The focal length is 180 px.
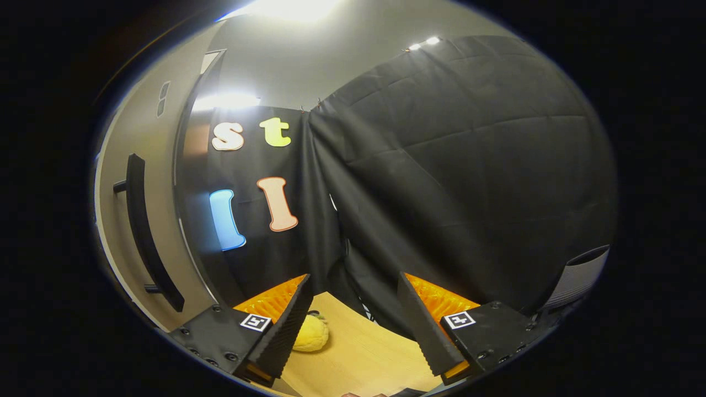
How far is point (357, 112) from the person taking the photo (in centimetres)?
80.3

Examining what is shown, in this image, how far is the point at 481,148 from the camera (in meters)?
0.427

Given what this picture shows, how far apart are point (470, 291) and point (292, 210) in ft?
3.194

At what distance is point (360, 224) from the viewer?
880 mm

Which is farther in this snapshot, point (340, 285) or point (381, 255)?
point (340, 285)

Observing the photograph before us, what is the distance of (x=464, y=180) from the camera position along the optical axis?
0.496 m

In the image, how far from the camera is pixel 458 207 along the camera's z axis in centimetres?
52.8

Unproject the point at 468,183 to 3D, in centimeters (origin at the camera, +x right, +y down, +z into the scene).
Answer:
(38.3, -7.4, 48.8)

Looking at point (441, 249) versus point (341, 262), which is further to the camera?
point (341, 262)

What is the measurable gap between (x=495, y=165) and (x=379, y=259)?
69.4 cm

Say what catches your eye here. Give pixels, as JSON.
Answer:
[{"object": "long dark handle", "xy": [144, 232]}, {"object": "wooden tabletop", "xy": [358, 353]}]

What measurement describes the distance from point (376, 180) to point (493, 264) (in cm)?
63.5

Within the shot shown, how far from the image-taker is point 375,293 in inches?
34.39

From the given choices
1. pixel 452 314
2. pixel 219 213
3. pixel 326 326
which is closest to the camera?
pixel 452 314

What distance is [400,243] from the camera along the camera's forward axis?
737mm

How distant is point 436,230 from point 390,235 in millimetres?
228

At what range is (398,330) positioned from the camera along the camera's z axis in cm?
75.3

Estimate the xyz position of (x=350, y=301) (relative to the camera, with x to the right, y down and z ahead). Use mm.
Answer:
(-21, 740, 978)
